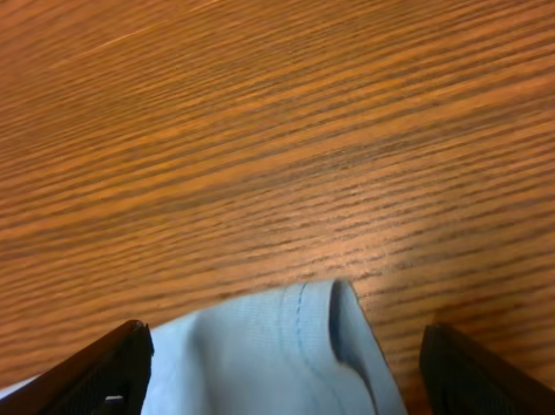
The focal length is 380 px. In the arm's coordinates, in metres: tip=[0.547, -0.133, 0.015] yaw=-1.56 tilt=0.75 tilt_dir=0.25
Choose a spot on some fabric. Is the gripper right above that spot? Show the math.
Fabric: pixel (273, 352)
Going straight down, the gripper lands at: (299, 337)
Offset right in the picture ≈ -0.007 m
Offset up in the picture ≈ -0.004 m
Picture right, in the arm's axes = (cos(yaw), sin(yaw)) = (cos(-1.56), sin(-1.56)) = (0.011, -1.000)
Picture up, in the arm's axes = (-sin(yaw), cos(yaw)) = (1.000, 0.011)
Move = offset right × picture right + offset up × picture up = -0.007 × (0.011, -1.000) + (-0.004) × (1.000, 0.011) = (-0.004, 0.007) m
New position = tip + move = (0.547, -0.133) + (-0.004, 0.007) = (0.543, -0.126) m
Distance to move = √((-0.004)² + 0.007²) = 0.008 m
Lined up (within 0.02 m)? 0.008 < 0.02, so yes
